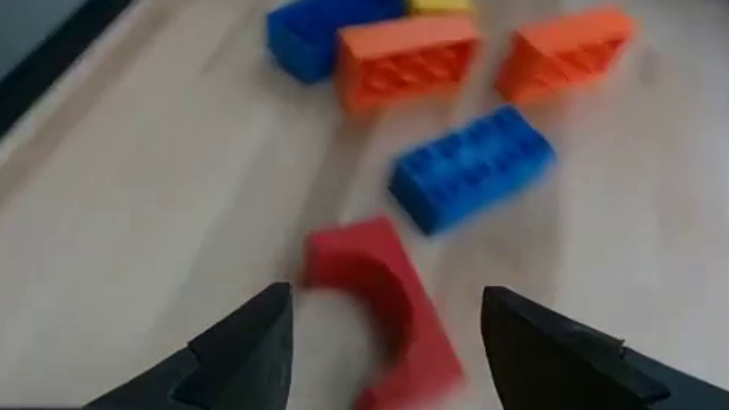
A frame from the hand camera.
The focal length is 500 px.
please estimate depth for point (481, 120)
Give it in millimetres.
Answer:
211 mm.
Check which of point (657, 406) and point (256, 285) is farther from the camera.
Answer:
Point (256, 285).
i need the depth for point (242, 340)
Give it in millimetres.
Answer:
76 mm.
Camera distance of point (216, 358) (millimetres)?
Answer:
69 mm.
closest to cam between point (435, 11) and point (345, 367)?
Answer:
Point (345, 367).
how far away is point (435, 11) from point (256, 285)
Give it in millimetres.
Answer:
154 mm.
